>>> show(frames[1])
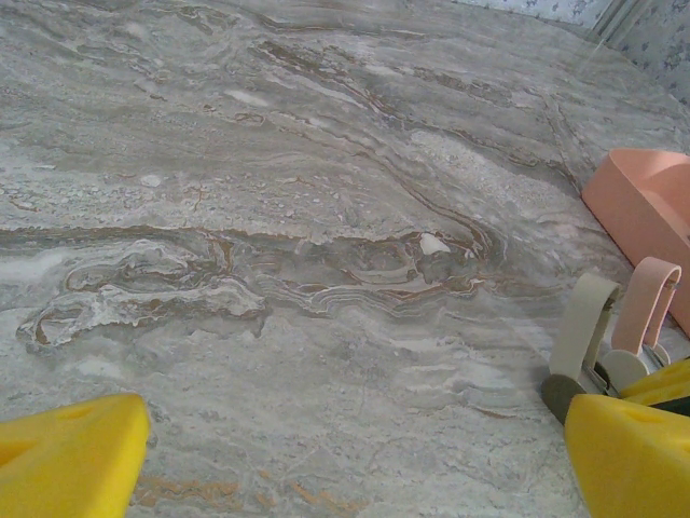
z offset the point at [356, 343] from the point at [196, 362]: 3.0cm.
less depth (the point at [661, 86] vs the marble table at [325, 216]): The marble table at [325, 216].
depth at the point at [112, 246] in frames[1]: 21.4cm.
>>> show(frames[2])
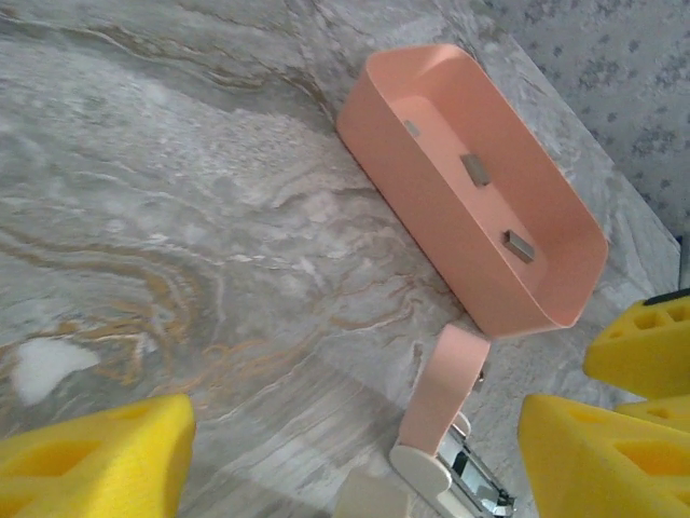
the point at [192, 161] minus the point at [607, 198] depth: -26.8cm.
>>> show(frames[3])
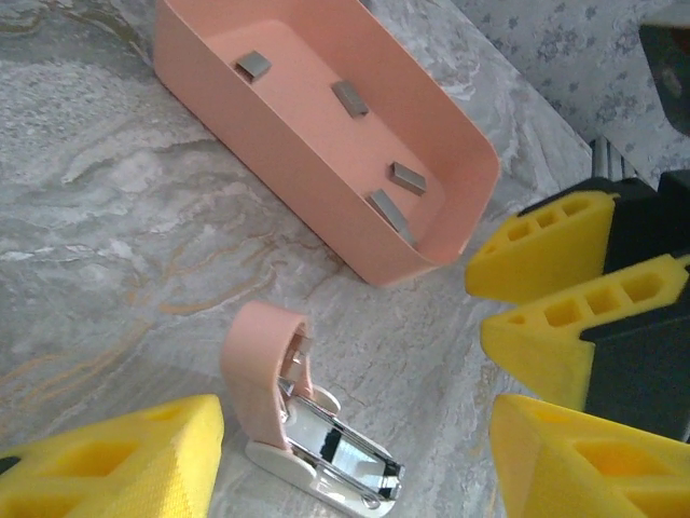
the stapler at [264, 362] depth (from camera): 10.0cm.
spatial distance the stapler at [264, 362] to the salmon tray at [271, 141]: 11.4cm.
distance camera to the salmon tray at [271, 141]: 18.5cm.
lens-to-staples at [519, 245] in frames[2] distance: 29.5cm.
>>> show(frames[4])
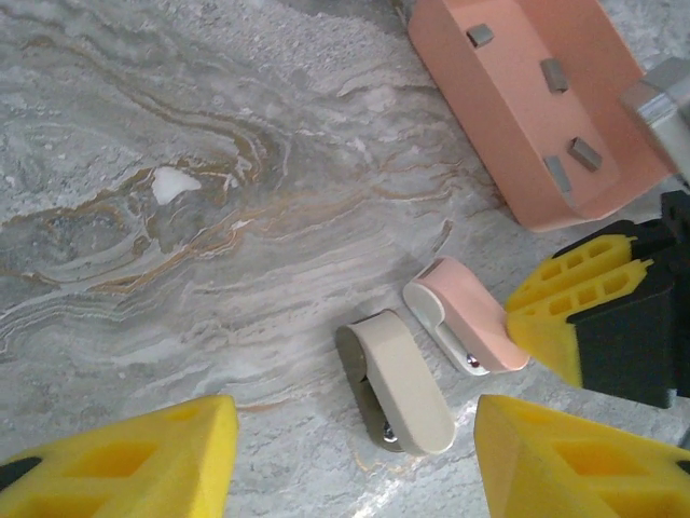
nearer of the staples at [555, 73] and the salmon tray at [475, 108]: The salmon tray.
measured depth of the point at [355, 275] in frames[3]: 21.8cm.
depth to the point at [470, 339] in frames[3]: 24.5cm.
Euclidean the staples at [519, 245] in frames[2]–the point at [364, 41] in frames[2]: 19.0cm.
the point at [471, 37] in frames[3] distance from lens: 46.2cm.
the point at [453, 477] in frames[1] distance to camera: 19.4cm.
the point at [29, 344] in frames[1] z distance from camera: 17.5cm.
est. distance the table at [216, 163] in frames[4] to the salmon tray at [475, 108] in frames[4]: 15.5cm.
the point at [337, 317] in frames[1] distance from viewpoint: 22.8cm.
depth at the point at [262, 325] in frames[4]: 20.0cm.
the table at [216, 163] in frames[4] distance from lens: 21.3cm.
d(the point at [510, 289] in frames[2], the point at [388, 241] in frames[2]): 6.9cm.
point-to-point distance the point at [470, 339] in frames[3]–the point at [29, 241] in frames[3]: 21.3cm.
